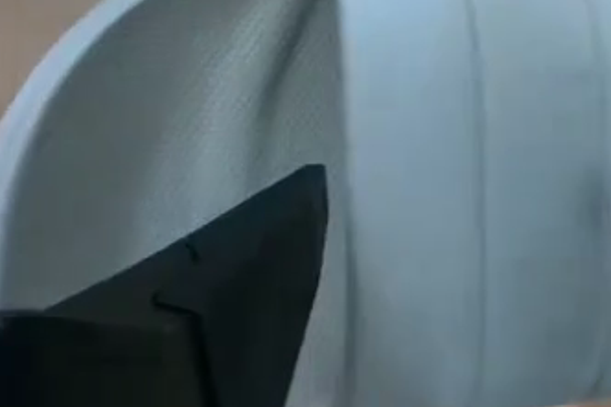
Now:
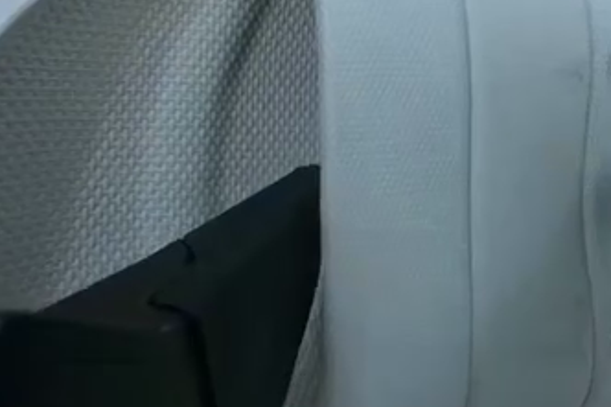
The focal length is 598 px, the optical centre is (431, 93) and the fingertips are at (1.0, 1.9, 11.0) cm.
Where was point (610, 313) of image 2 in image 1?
out of view
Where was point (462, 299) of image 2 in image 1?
[475, 289]
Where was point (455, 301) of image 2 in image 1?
[468, 291]
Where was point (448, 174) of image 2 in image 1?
[461, 173]
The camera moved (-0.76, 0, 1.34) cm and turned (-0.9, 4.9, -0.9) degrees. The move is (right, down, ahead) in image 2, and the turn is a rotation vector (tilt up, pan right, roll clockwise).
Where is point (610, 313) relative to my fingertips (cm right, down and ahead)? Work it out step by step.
Same point in image 1: out of view, so can't triangulate
Estimated depth ≈ 10.9 cm
Right of the camera = (x − centre x) × depth / focal length = (610 − 431) × 10.9 / 598 = 3.3 cm
Down from the camera = (y − centre y) × depth / focal length = (313 − 93) × 10.9 / 598 = 4.0 cm
From the fingertips = (right, down, depth) − fingertips = (3.3, 4.0, 10.9) − (1.0, 1.9, 11.0) = (2.3, 2.1, -0.1) cm
If I closed now, would that point be between the fingertips? no
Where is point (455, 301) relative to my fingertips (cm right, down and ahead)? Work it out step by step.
Same point in image 1: (468, 291)
Lens distortion: small
Without the rotation = (468, 291) rotated by (0.9, -4.9, 0.9) degrees = (414, 281)
Disparity in x = 414 − 455 = -41 px
Pixels from centre = 414 − 431 = -17 px
Depth = (focal length × move right − pixels from centre × move ahead) / disparity = (598 × (-0.76) − (-17) × 1.34) / (-41) = (-454.48 − (-22.78)) / (-41) = -431.7 / (-41) = 10.5 cm
Right of the camera = (x − centre x) × depth / focal length = (455 − 431) × 10.5 / 598 = 0.4 cm
Down from the camera = (y − centre y) × depth / focal length = (301 − 93) × 10.5 / 598 = 3.7 cm
From the fingertips = (right, down, depth) − fingertips = (0.4, 3.7, 10.5) − (1.0, 1.9, 11.0) = (-0.6, 1.8, -0.5) cm
If I closed now, would that point be between the fingertips? maybe
